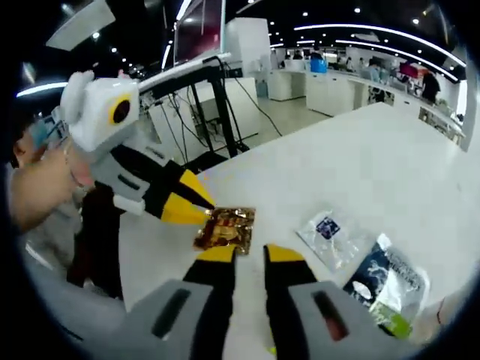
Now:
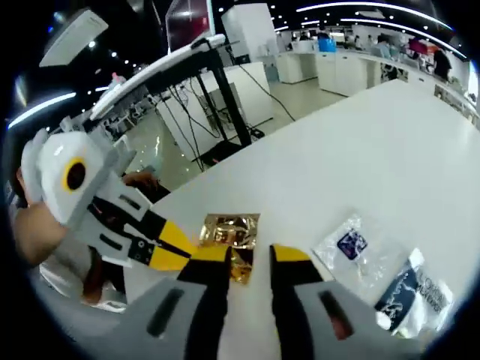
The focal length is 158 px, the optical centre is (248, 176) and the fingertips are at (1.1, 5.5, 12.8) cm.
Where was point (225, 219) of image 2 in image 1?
[223, 211]
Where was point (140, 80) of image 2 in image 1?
[155, 83]
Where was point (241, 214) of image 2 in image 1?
[240, 205]
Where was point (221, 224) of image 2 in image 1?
[223, 213]
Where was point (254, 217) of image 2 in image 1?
[250, 208]
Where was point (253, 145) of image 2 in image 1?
[247, 153]
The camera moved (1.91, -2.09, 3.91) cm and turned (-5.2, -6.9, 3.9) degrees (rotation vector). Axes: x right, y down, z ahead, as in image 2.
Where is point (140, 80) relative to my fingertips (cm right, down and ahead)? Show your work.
Same point in image 1: (155, 83)
Lens distortion: too large to triangulate
Estimated depth ~ 16.3 cm
Right of the camera ~ -16.4 cm
Down from the camera ~ -14.5 cm
Offset = (right, down, depth) - fingertips = (-16.4, -14.5, 16.3) - (1.1, 5.5, 12.8) = (-17.5, -20.0, 3.5) cm
If I closed now, would that point be between the fingertips? no
